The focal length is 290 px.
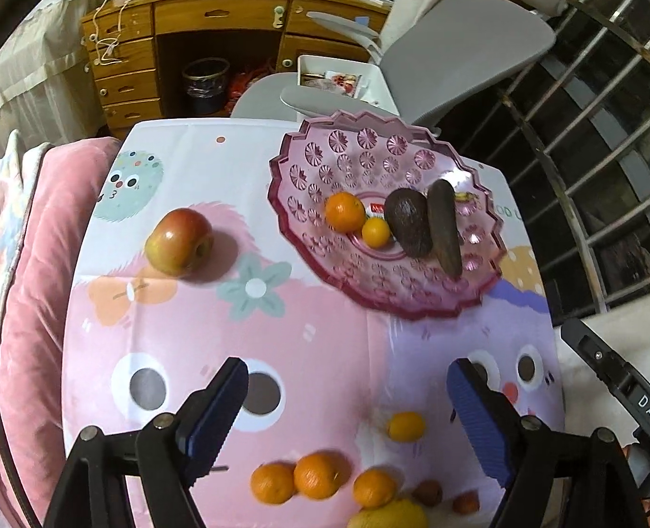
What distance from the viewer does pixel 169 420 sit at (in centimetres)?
7.0

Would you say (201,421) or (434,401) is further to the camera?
(434,401)

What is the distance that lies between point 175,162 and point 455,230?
1.170 feet

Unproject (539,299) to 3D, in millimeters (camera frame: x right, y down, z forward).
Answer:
(344, 51, 375)

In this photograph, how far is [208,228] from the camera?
26.4 centimetres

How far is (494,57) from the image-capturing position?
368 mm

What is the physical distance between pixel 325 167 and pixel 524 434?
0.333 metres

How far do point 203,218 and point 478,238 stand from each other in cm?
31.0

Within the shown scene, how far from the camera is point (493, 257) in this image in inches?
11.55

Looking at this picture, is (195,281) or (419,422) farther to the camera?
(195,281)

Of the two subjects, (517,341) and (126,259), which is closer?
(126,259)

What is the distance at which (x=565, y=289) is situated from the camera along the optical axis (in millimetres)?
436

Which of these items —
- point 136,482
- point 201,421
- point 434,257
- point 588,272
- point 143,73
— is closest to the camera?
point 201,421

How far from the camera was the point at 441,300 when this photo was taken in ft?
0.860

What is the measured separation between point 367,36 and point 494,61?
52.4cm

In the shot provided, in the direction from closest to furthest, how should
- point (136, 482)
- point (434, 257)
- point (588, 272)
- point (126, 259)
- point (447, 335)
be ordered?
point (136, 482) → point (126, 259) → point (447, 335) → point (434, 257) → point (588, 272)

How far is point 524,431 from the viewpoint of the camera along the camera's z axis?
0.059 metres

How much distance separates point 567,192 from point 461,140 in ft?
1.495

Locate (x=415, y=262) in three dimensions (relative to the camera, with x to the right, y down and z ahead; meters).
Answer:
(0.107, -0.002, 0.336)

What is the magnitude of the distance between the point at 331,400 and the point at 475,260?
0.732 feet

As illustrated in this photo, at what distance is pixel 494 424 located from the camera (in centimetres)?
6.5

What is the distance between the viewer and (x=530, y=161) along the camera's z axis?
21.03 inches

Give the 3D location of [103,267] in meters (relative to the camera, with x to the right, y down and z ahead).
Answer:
(-0.252, -0.002, 0.262)
